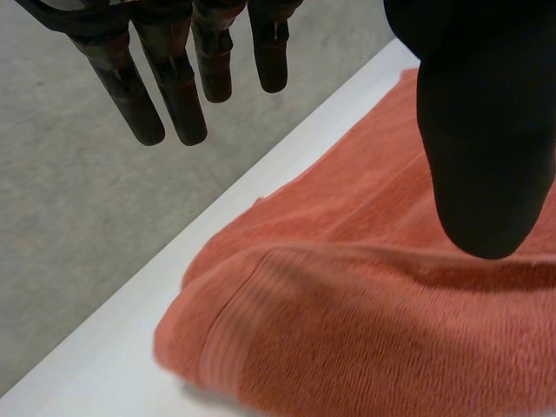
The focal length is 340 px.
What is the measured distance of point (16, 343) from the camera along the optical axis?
0.496 m

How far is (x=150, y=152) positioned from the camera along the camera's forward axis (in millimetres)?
562
